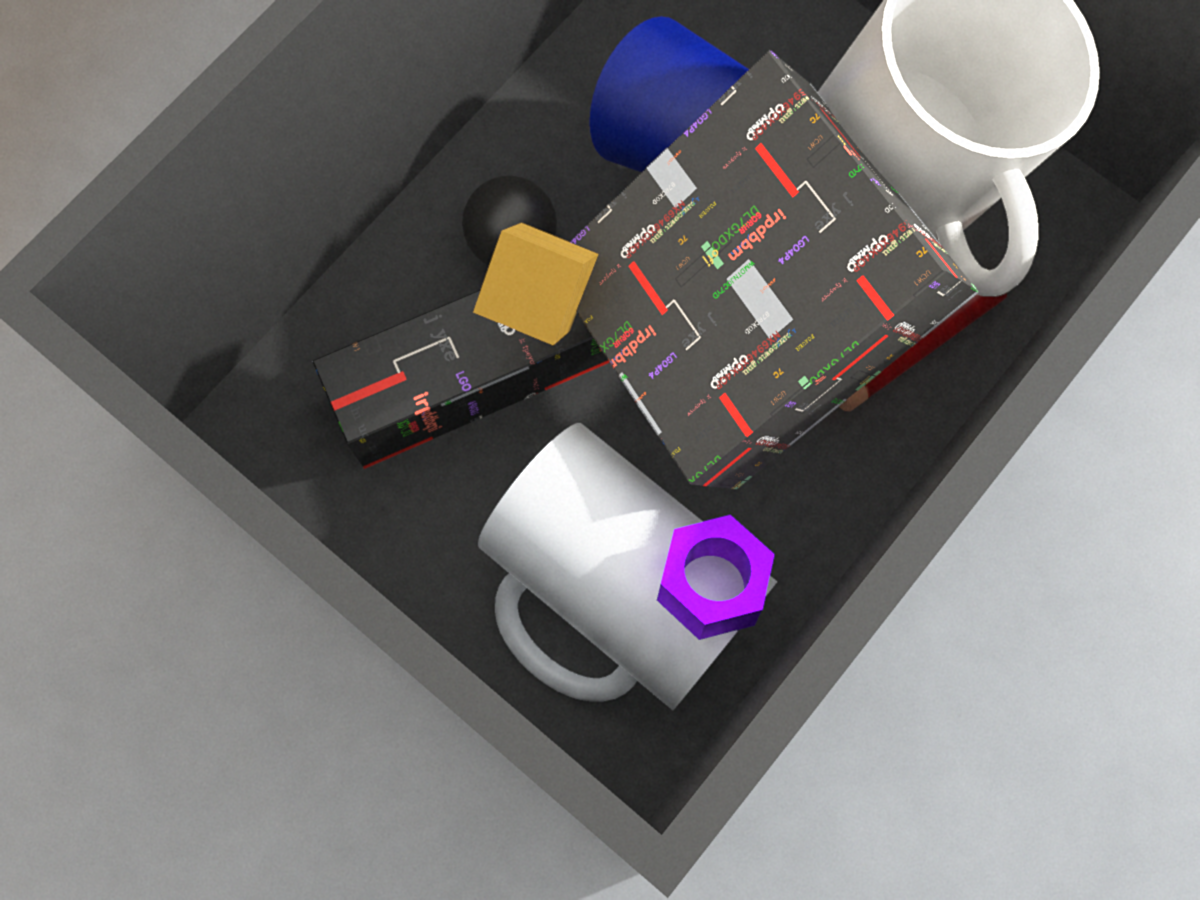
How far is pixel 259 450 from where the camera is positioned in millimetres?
611

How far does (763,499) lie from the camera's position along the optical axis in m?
0.606

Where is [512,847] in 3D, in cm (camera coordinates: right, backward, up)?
(-3.7, -57.0, -16.8)

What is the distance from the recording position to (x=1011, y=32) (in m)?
0.524

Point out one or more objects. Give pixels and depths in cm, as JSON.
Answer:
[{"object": "mug", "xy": [978, 96], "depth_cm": 56.0}, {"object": "box", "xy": [759, 277], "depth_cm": 49.2}]

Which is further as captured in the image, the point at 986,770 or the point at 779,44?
the point at 779,44

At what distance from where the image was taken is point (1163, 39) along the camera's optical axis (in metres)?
0.549

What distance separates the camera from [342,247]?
0.631 m

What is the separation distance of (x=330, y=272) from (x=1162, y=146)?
0.383 m

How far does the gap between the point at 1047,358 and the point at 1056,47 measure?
139 millimetres

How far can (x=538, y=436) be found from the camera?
613 mm

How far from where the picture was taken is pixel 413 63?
0.568 metres

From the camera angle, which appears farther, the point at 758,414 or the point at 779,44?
the point at 779,44

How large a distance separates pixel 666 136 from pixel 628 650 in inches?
8.39

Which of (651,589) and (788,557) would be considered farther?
(788,557)

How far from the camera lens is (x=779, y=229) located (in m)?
0.489

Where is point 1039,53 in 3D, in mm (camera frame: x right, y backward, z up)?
(169, -519, 153)

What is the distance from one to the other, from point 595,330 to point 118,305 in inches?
7.09
